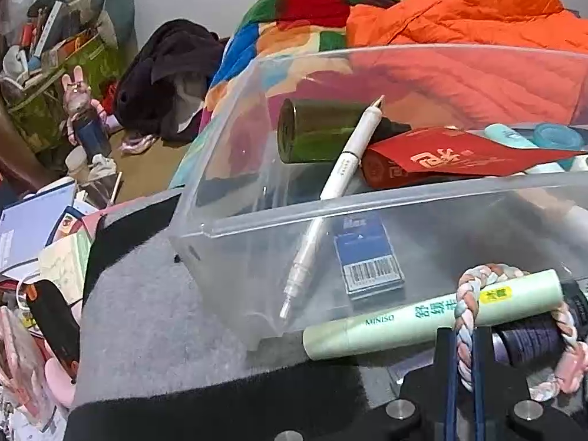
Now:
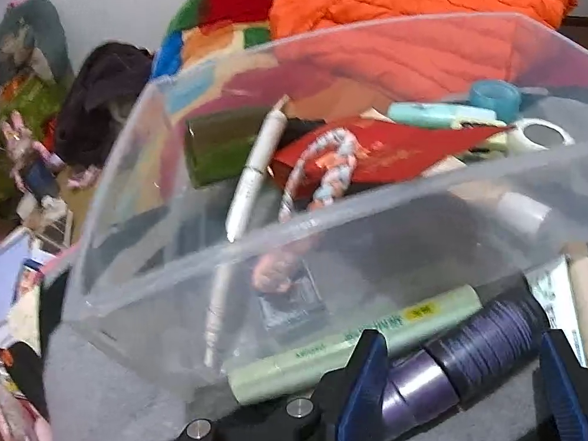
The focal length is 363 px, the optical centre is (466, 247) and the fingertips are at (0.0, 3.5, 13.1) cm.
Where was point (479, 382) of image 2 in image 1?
[531, 359]
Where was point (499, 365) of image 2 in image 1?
[549, 349]
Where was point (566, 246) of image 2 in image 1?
out of view
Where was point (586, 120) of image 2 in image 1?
out of view
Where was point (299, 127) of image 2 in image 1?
[388, 127]
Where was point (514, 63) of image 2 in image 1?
[578, 102]
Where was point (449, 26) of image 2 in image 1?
[521, 59]
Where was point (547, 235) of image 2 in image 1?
out of view
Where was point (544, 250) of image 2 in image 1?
out of view
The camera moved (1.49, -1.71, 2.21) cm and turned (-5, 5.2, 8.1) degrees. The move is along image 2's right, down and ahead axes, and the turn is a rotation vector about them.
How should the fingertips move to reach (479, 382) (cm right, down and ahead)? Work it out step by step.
Same point in image 1: (531, 359)
Lens distortion: small
Corrected for the turn = (531, 359) rotated by (5, -5.2, -8.1) degrees = (509, 316)
Parallax in y = 316 − 382 = -66 px
Pixels from centre = 316 − 247 = 69 px
Depth = (focal length × move down − pixels from centre × move ahead) ÷ parallax = (363 × (-1.71) − 69 × 2.21) ÷ (-66) = (-620.73 − 152.49) ÷ (-66) = -773.22 ÷ (-66) = 11.7 cm
Right of the camera ≈ 0.5 cm
Down from the camera ≈ 4.6 cm
From the fingertips = (right, down, depth) − fingertips = (0.5, 4.6, 11.7) − (0.0, 3.5, 13.1) = (0.5, 1.1, -1.4) cm
Would the fingertips close on that exact spot? yes
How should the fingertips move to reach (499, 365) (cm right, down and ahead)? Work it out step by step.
Same point in image 1: (549, 349)
Lens distortion: small
Corrected for the turn = (549, 349) rotated by (5, -5.2, -8.1) degrees = (525, 304)
Parallax in y = 304 − 365 = -61 px
Pixels from centre = 304 − 247 = 57 px
Depth = (focal length × move down − pixels from centre × move ahead) ÷ parallax = (363 × (-1.71) − 57 × 2.21) ÷ (-61) = (-620.73 − 125.97) ÷ (-61) = -746.7 ÷ (-61) = 12.2 cm
Right of the camera ≈ 1.1 cm
Down from the camera ≈ 4.2 cm
From the fingertips = (right, down, depth) − fingertips = (1.1, 4.2, 12.2) − (0.0, 3.5, 13.1) = (1.1, 0.7, -0.9) cm
Would the fingertips close on that exact spot? yes
